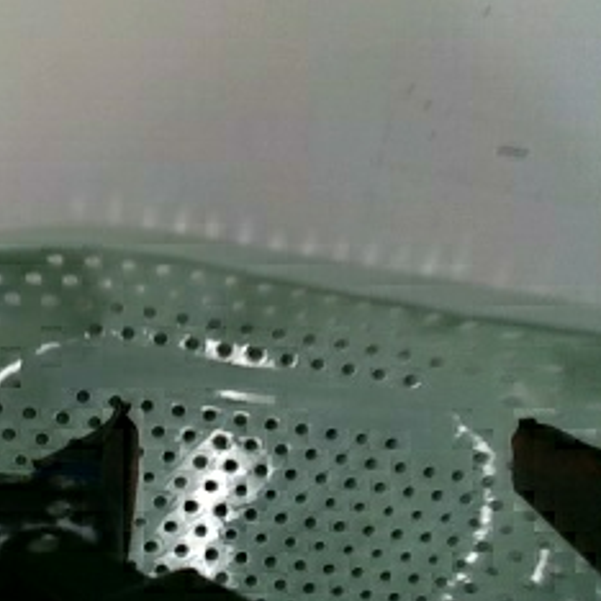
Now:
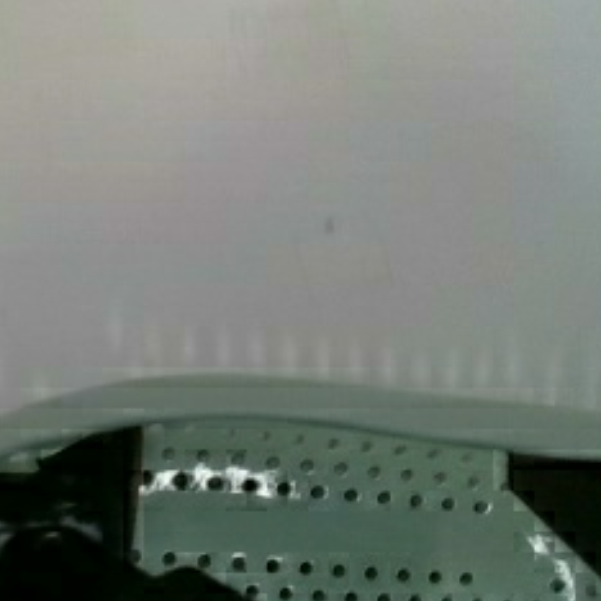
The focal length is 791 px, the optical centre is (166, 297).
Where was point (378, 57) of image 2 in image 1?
out of view
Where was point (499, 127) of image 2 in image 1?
out of view
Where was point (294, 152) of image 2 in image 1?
out of view
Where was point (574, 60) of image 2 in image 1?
out of view
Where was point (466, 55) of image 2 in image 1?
out of view
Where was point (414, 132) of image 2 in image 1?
out of view
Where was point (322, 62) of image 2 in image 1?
out of view
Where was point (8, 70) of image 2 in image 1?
out of view
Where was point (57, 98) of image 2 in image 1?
out of view
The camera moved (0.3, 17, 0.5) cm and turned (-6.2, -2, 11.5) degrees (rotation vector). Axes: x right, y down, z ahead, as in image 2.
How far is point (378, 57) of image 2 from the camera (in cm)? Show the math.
Match in image 1: out of view, so can't triangulate
Depth by eye ≈ 17.4 cm
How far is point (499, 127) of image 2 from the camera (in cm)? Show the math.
Match in image 1: out of view, so can't triangulate
Depth by eye ≈ 17.2 cm
